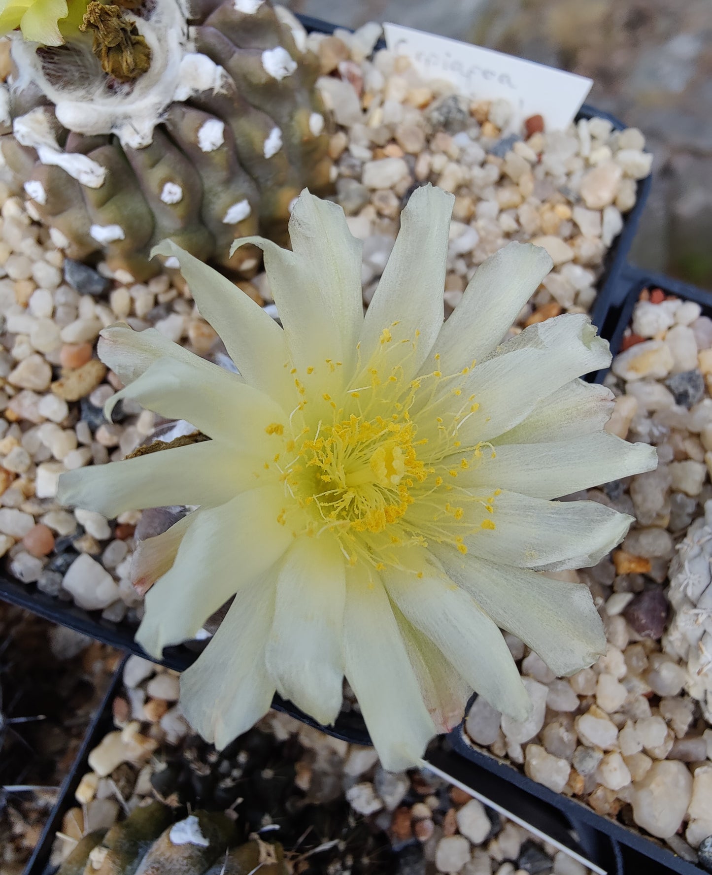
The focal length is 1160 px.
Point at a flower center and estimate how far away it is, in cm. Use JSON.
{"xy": [381, 460], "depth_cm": 9.5}
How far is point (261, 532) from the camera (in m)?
0.09
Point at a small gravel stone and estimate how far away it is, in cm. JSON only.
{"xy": [662, 798], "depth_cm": 11.4}
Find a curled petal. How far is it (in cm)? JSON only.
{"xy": [382, 674], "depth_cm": 8.7}
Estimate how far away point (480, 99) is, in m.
0.15
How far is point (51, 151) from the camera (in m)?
0.11
